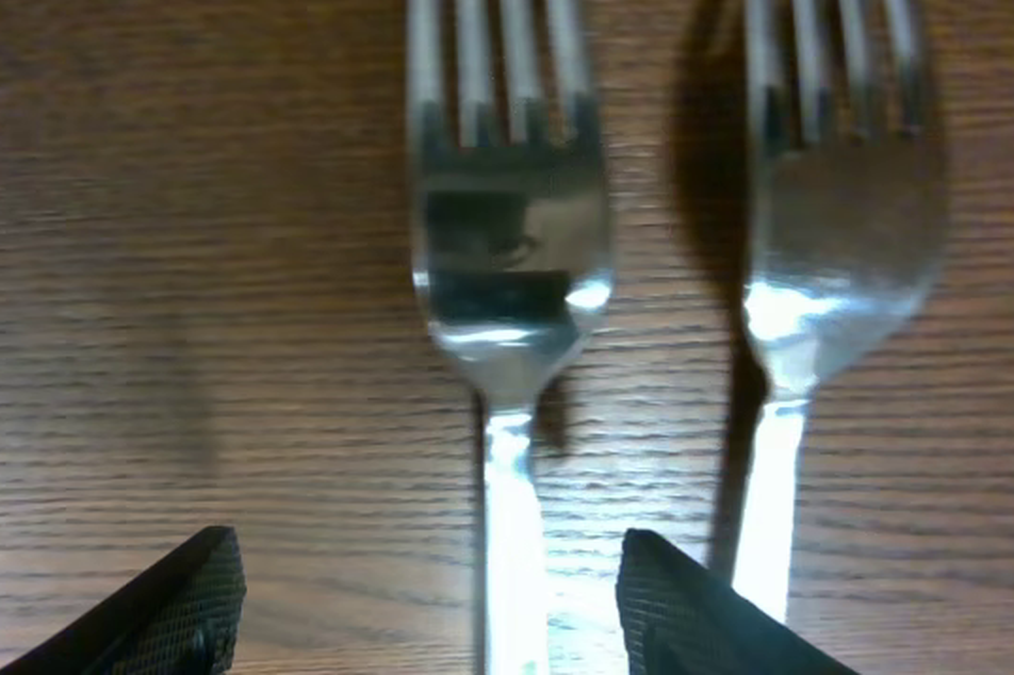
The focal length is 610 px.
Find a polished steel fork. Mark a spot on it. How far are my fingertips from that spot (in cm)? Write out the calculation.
Where the fingertips would meet: at (421, 558), depth: about 9.5 cm
Polished steel fork: at (509, 212), depth: about 8.1 cm
Forward = object depth - fingertip depth = 8.1 - 9.5 = -1.4 cm
Right of the fingertips: about 1.2 cm
Down from the fingertips: about -5.1 cm
Distance = sqrt(forward^2 + right^2 + down^2) = sqrt((-1.4)^2 + 1.2^2 + (-5.1)^2) = 5.4 cm
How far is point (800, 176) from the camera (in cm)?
8.4
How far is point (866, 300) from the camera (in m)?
0.086
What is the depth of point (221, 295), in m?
0.100
